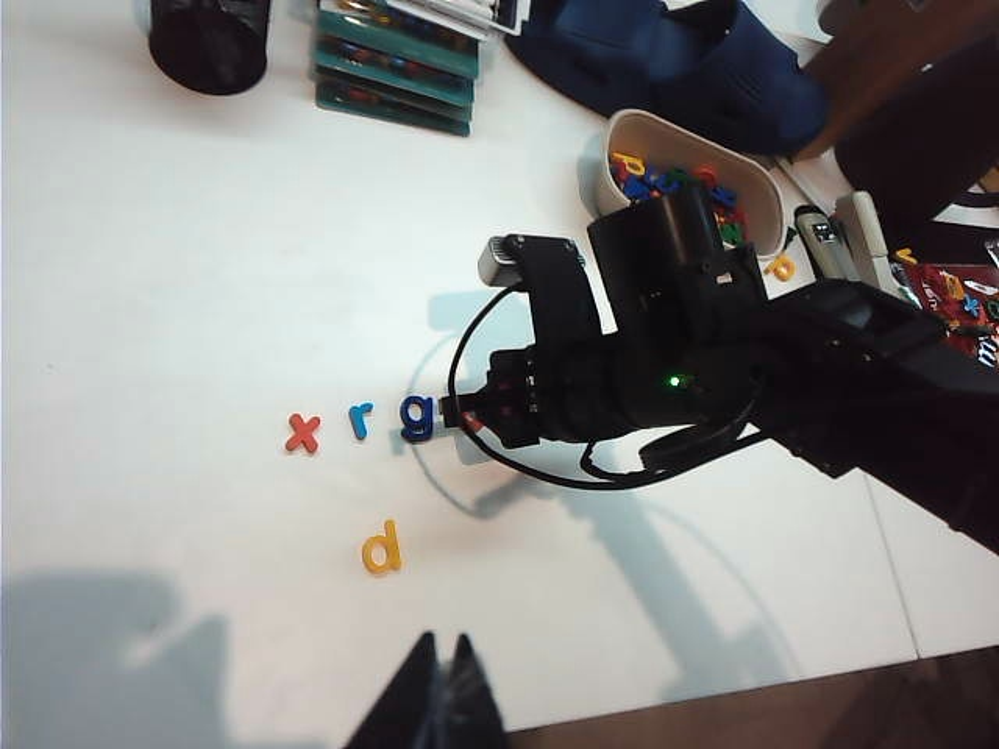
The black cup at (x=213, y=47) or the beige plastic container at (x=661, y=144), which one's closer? The black cup is closer.
